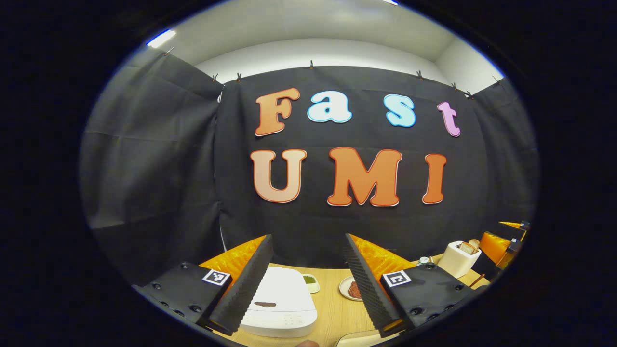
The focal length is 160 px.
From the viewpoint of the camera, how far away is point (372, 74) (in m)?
0.698

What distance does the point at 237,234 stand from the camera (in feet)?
2.963

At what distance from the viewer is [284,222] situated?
0.797m

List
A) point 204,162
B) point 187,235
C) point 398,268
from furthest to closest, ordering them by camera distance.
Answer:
point 204,162, point 187,235, point 398,268

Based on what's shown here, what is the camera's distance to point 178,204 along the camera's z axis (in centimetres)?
57.9

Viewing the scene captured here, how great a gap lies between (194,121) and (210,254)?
96.1 centimetres

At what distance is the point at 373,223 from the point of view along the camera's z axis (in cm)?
68.0

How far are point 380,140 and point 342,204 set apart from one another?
1.313ft

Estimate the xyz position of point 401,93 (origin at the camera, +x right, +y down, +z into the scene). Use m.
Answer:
(0.542, -0.550, 0.658)

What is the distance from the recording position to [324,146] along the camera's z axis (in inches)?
29.43

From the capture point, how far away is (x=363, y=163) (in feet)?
2.307

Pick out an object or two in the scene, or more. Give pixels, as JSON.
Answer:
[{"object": "rice cooker", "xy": [279, 306]}]

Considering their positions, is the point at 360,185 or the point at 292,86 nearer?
the point at 360,185

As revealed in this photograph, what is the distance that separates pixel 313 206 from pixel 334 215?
0.383ft

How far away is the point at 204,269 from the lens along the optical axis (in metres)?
0.062

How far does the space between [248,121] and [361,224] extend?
939 millimetres

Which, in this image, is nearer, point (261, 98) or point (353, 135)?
point (353, 135)

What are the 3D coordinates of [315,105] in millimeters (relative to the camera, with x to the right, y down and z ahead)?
(38, -438, 762)
